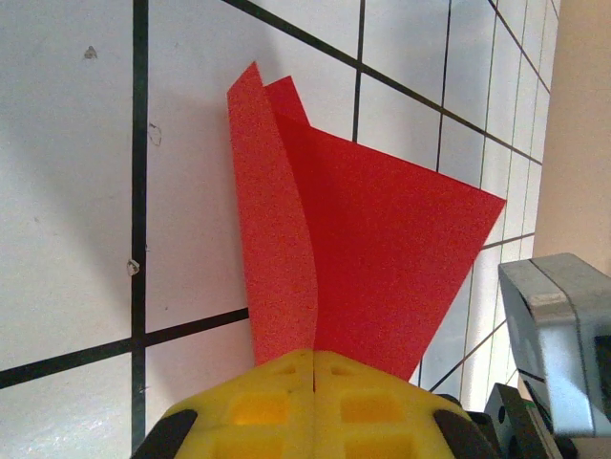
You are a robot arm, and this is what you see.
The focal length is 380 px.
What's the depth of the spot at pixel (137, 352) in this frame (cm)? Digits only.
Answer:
10.3
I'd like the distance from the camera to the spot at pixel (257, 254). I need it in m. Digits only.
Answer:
0.116
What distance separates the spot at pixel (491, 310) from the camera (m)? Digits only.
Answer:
0.400
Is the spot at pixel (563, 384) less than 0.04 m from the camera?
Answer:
no
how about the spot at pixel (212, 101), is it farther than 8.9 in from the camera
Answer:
no
